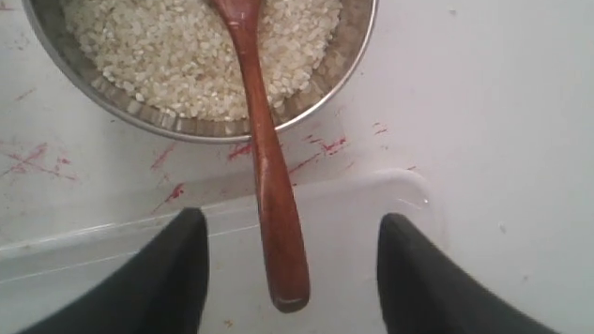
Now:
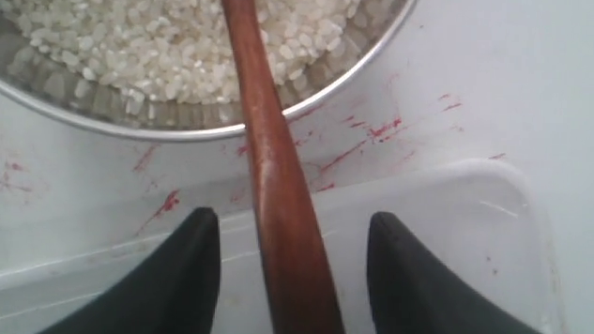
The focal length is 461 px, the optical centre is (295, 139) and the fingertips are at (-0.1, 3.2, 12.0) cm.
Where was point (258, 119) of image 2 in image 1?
[260, 132]
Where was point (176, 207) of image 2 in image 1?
[181, 196]
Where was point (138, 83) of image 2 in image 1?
[173, 105]
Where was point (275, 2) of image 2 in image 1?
[267, 56]
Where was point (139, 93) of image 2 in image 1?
[173, 111]
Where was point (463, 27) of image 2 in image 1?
[391, 76]
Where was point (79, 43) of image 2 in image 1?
[136, 76]
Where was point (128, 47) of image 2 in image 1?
[168, 80]
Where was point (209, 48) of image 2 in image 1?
[222, 84]
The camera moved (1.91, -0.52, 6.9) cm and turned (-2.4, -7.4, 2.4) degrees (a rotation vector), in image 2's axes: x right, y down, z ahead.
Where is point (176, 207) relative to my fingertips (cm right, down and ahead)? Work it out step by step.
In image 1: (181, 196)
Lens distortion: small
Without the rotation = (181, 196) rotated by (2.4, 7.4, -2.4) degrees = (245, 179)
Disparity in x = 245 - 176 = 69 px
Pixels from centre = 245 - 295 = -50 px
Depth = (focal length * move right - pixels from centre * move ahead) / disparity = (461 * 1.91 - (-50) * 6.9) / 69 = (880.51 - (-345)) / 69 = 1225.51 / 69 = 17.8 cm
Right of the camera = (x - centre x) * depth / focal length = (176 - 295) * 17.8 / 461 = -4.6 cm
Down from the camera = (y - centre y) * depth / focal length = (207 - 139) * 17.8 / 461 = 2.6 cm
Offset = (right, down, depth) - fingertips = (-4.6, 2.6, 17.8) - (-0.1, 3.2, 12.0) = (-4.5, -0.6, 5.8) cm
Between the fingers? no
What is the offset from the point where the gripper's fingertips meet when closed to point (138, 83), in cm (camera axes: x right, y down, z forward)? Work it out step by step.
In image 1: (173, 105)
Lens distortion: small
Without the rotation = (173, 105) rotated by (2.4, 7.4, -2.4) degrees = (233, 90)
Disparity in x = 233 - 138 = 95 px
Pixels from centre = 233 - 295 = -62 px
Depth = (focal length * move right - pixels from centre * move ahead) / disparity = (461 * 1.91 - (-62) * 6.9) / 95 = (880.51 - (-427.8)) / 95 = 1308.31 / 95 = 13.8 cm
Right of the camera = (x - centre x) * depth / focal length = (138 - 295) * 13.8 / 461 = -4.7 cm
Down from the camera = (y - centre y) * depth / focal length = (83 - 139) * 13.8 / 461 = -1.7 cm
Offset = (right, down, depth) - fingertips = (-4.7, -1.7, 13.8) - (-0.1, 3.2, 12.0) = (-4.6, -4.9, 1.8) cm
Between the fingers? no
